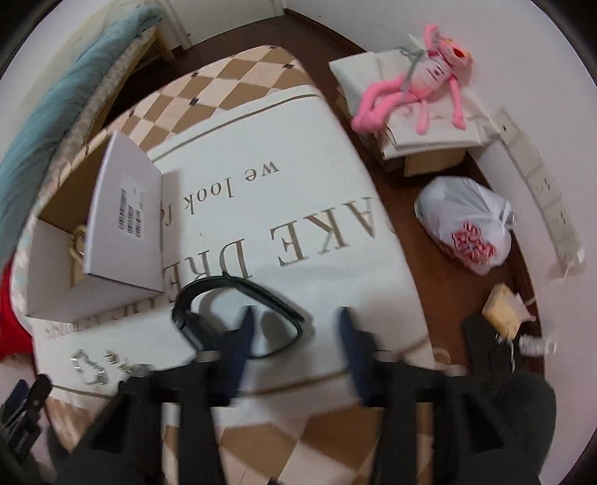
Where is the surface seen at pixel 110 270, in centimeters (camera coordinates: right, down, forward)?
(-10.7, 1.0, 10.1)

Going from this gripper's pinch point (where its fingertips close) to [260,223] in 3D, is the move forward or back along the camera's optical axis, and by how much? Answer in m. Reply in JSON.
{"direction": "forward", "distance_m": 0.026}

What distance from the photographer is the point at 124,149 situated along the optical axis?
0.13 meters

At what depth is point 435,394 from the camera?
0.06 metres

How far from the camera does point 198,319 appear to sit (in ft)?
0.39

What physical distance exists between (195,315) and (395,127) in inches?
21.03

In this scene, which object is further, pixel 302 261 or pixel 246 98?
pixel 246 98

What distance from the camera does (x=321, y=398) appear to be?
12.0cm

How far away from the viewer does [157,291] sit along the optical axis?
0.479 ft

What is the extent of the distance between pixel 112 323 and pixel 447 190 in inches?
26.82

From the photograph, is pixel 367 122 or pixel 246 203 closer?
pixel 246 203

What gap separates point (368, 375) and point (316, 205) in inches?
4.41

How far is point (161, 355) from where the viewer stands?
0.14 metres

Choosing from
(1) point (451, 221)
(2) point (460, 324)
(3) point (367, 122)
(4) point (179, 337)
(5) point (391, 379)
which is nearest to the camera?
(5) point (391, 379)

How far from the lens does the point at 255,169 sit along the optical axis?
6.62 inches

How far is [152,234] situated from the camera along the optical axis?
0.15 m

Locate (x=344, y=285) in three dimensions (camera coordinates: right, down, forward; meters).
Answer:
(0.029, 0.019, 0.136)

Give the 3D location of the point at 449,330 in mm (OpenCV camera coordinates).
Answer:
(415, 208, 501)

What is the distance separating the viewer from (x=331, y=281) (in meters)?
0.14

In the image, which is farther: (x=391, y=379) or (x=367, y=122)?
(x=367, y=122)

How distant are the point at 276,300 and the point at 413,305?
83mm

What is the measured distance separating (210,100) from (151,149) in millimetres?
87

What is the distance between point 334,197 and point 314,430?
0.510 ft

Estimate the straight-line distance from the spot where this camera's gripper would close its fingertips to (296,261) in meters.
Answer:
0.04

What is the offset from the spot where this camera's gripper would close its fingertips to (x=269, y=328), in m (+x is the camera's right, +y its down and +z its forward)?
(-0.017, 0.009, 0.006)

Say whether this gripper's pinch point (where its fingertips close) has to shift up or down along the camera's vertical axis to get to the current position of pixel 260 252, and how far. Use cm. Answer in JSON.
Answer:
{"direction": "up", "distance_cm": 3.8}

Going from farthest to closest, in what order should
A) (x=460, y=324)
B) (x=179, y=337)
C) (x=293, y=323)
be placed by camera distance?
(x=460, y=324) > (x=179, y=337) > (x=293, y=323)
